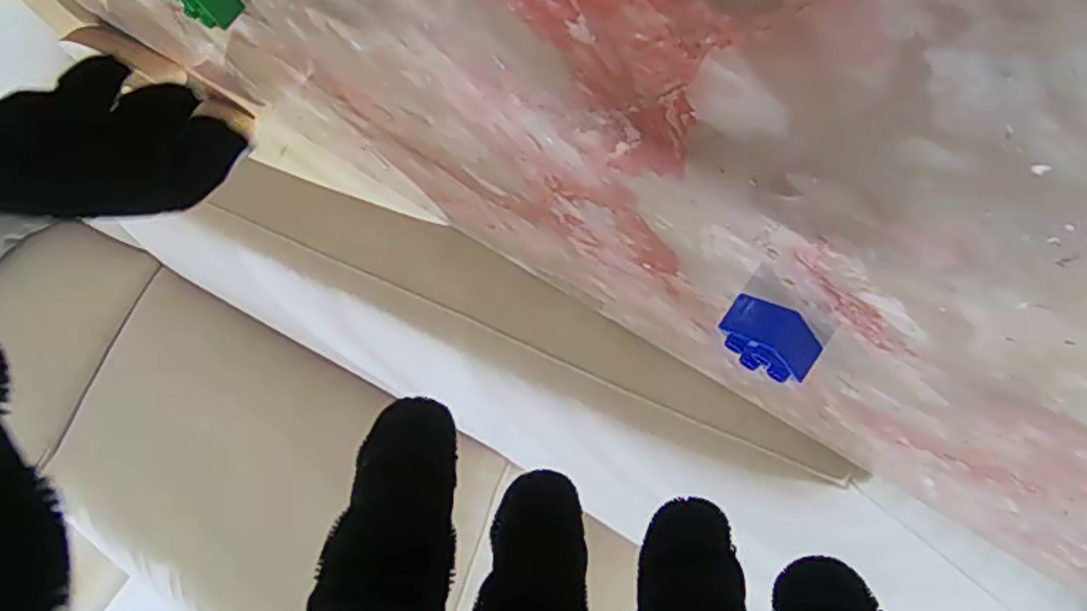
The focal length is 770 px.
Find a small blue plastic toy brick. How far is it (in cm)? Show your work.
Location: (774, 340)
Opposite edges: (723, 319), (817, 359)
Apparent size = √((817 − 723)² + (359 − 319)²) = 102 px
Actual size ≈ 4.2 cm
Distance = focal length × actual size / apparent size = 770 × 4.2 / 102 = 31.7 cm
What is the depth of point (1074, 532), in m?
0.333
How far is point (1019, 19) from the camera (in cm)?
13.5
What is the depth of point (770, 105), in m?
0.202
